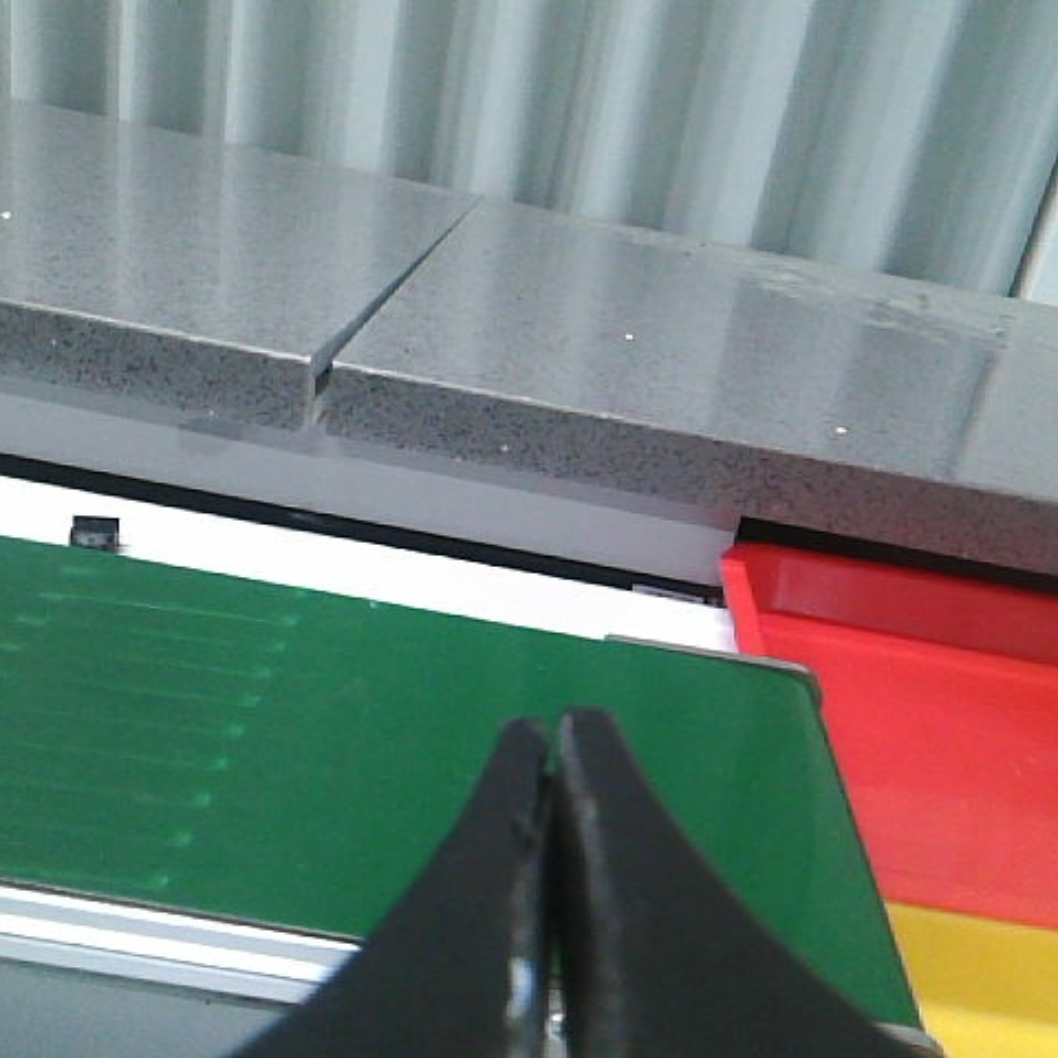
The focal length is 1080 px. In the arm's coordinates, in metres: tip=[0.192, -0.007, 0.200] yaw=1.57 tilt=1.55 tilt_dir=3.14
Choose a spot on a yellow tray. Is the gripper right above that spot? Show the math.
Yellow tray: at (1003, 990)
Spot straight below the gripper: below the picture
Error right in the picture ≈ 0.163 m
Error up in the picture ≈ 0.170 m
Picture right, in the arm's axes = (cos(yaw), sin(yaw)) = (cos(1.57), sin(1.57)) = (0.001, 1.000)
Picture up, in the arm's axes = (-sin(yaw), cos(yaw)) = (-1.000, 0.001)
Move = error right * picture right + error up * picture up = 0.163 * (0.001, 1.000) + 0.170 * (-1.000, 0.001) = (-0.170, 0.163) m
New position = tip + move = (0.192, -0.007) + (-0.170, 0.163) = (0.022, 0.156) m
Distance to move = sqrt((-0.170)^2 + 0.163^2) = 0.236 m
Lined up (within 0.02 m)? 0.236 >= 0.02, so no
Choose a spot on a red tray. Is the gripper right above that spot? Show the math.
Red tray: at (1048, 754)
Spot straight below the gripper: below the picture
Error right in the picture ≈ 0.244 m
Error up in the picture ≈ 0.323 m
Picture right, in the arm's axes = (cos(yaw), sin(yaw)) = (cos(1.57), sin(1.57)) = (0.001, 1.000)
Picture up, in the arm's axes = (-sin(yaw), cos(yaw)) = (-1.000, 0.001)
Move = error right * picture right + error up * picture up = 0.244 * (0.001, 1.000) + 0.323 * (-1.000, 0.001) = (-0.323, 0.244) m
New position = tip + move = (0.192, -0.007) + (-0.323, 0.244) = (-0.131, 0.237) m
Distance to move = sqrt((-0.323)^2 + 0.244^2) = 0.405 m
Lined up (within 0.02 m)? 0.405 >= 0.02, so no
